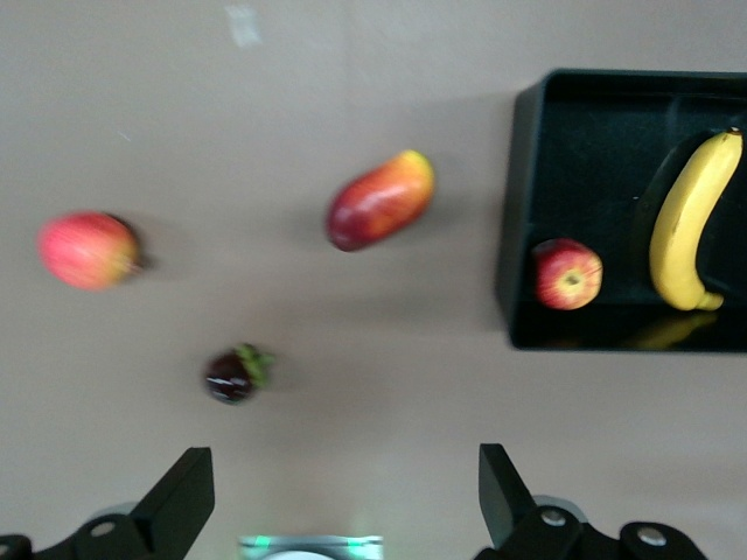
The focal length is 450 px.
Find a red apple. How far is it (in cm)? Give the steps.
Position in the image: (569, 268)
Edge pixels: (565, 239), (571, 309)
Size in the image = √((571 − 565)² + (309 − 239)²) = 70 px
Real size ≈ 7.0 cm
Depth = focal length × real size ÷ size in the image = 450 × 7.0 ÷ 70 = 45.0 cm
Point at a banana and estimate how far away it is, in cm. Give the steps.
Position in the image: (704, 177)
Edge pixels: (681, 309), (702, 143)
Size in the image = √((702 − 681)² + (309 − 143)²) = 167 px
Real size ≈ 16.9 cm
Depth = focal length × real size ÷ size in the image = 450 × 16.9 ÷ 167 = 45.5 cm
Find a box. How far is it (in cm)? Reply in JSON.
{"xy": [602, 139], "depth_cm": 44.6}
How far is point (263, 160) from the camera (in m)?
0.456
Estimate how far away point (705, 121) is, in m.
0.440
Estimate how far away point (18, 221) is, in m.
0.482
